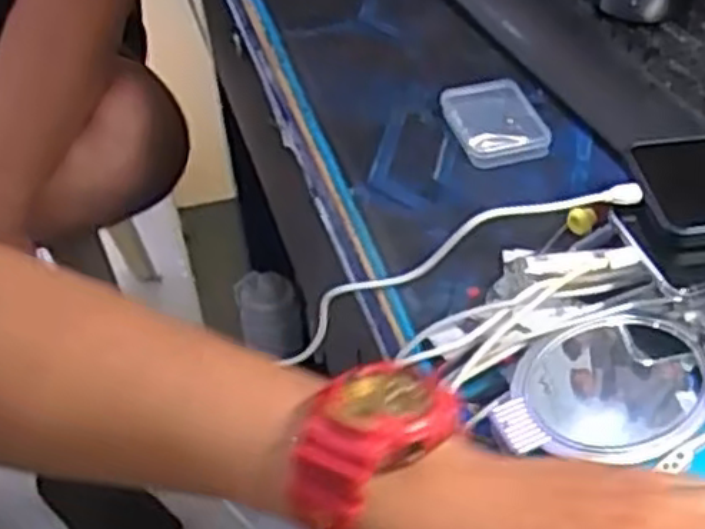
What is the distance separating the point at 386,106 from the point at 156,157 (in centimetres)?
35.8

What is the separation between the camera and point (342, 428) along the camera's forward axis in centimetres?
31.9

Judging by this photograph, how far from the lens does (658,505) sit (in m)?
0.291

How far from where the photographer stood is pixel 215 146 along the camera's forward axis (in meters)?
1.309

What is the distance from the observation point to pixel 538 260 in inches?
18.88

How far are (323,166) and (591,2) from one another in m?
0.247

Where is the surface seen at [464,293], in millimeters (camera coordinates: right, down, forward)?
(62, 16, 500)

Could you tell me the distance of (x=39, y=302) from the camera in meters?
0.379

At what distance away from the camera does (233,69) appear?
1.046 m

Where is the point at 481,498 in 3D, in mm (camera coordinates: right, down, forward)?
(44, 80, 307)

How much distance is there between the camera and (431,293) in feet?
1.628

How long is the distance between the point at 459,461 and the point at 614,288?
0.590 feet

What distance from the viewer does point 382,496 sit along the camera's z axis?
319 mm

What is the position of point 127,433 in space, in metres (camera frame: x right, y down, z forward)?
(-0.081, 0.064, 0.364)

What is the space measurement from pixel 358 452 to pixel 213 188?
41.08 inches

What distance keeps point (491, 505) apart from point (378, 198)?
0.962 ft

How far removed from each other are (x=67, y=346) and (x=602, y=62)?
1.432 ft

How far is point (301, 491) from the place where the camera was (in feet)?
1.074
